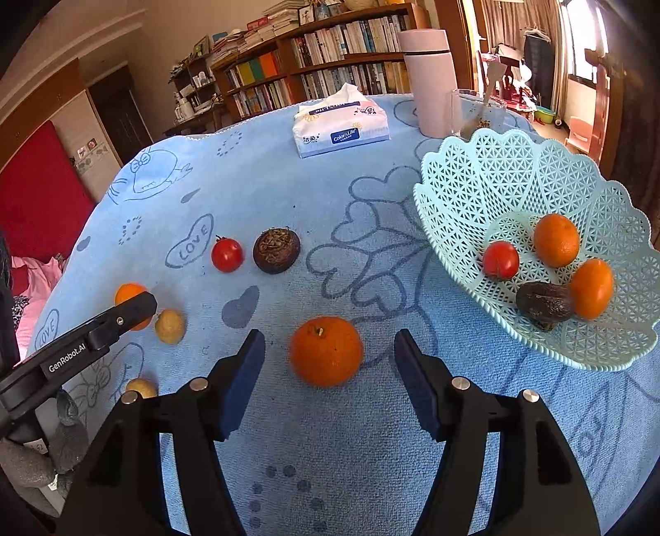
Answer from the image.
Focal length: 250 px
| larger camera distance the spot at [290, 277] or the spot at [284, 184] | spot at [284, 184] |
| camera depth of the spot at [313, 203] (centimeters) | 24.3 |
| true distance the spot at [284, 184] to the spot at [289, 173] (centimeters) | 2.5 |
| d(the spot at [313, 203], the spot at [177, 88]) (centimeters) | 310.2 |
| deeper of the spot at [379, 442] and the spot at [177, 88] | spot at [177, 88] |
